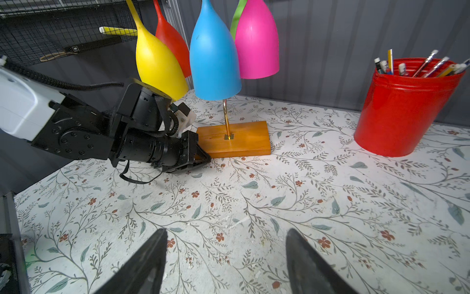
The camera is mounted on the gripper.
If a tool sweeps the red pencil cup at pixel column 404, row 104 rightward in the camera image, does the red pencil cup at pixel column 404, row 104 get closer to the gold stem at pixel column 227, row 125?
no
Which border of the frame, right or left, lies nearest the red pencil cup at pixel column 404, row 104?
right
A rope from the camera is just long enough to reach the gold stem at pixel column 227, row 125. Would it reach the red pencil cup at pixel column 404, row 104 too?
yes
